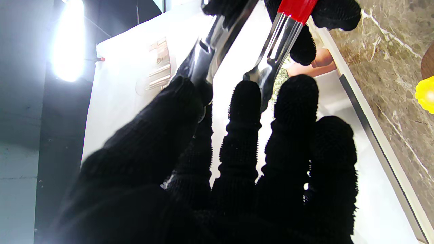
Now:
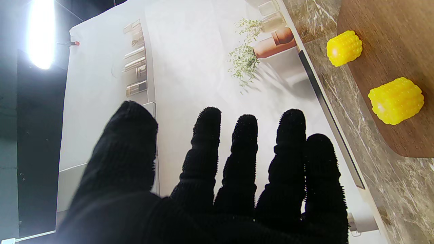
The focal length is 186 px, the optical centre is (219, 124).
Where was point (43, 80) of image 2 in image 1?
[69, 92]
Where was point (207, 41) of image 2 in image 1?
[235, 61]
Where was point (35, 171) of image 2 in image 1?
[53, 180]
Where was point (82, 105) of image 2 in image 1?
[104, 122]
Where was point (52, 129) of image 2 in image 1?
[73, 139]
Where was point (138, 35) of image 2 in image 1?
[164, 52]
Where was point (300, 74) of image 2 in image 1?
[343, 101]
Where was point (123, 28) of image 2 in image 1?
[148, 46]
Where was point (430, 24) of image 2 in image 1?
out of view
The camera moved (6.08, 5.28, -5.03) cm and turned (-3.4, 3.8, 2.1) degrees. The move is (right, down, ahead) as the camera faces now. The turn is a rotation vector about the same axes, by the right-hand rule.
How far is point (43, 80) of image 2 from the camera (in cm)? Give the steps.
Same point in image 1: (69, 92)
Lens distortion: small
With the camera's turn undone = (69, 92) rotated by (3.4, -3.8, -2.1) degrees = (44, 84)
Shift in y = 84 - 80 = 4 px, too small to triangulate
Depth by eye ≈ 202.5 cm
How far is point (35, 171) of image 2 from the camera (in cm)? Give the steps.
Same point in image 1: (53, 180)
Lens distortion: small
With the camera's turn undone = (53, 180) rotated by (3.4, -3.8, -2.1) degrees = (35, 178)
Shift in y = 178 - 171 = 7 px, too small to triangulate
Depth by eye ≈ 191.0 cm
